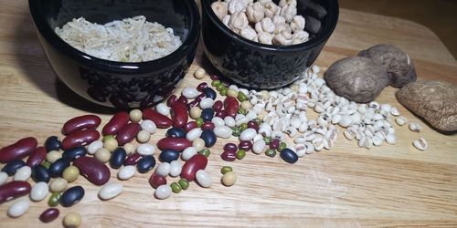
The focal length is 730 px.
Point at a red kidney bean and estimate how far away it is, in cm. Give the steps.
Location: (80, 123)
Edge pixels: (62, 129), (100, 119)
Span in pixels = √((100 - 62)² + (129 - 119)²) = 39 px
Physical span ≈ 1.6 cm
Depth = focal length × physical span / span in pixels = 730 × 1.6 / 39 = 29.9 cm
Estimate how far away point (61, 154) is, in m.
0.288
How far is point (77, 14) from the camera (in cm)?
31.8
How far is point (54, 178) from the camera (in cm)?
28.1
